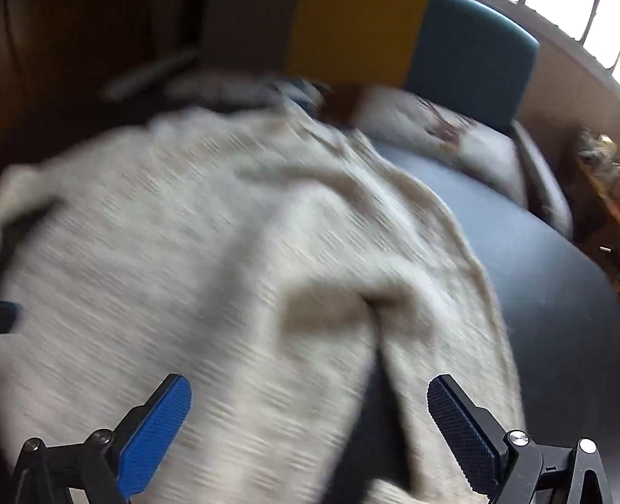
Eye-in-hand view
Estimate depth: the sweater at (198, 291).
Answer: 219 mm.
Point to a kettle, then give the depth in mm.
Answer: No kettle in view.
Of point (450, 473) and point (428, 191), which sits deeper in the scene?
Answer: Point (428, 191).
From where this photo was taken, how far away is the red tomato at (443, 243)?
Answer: Red tomato not found.
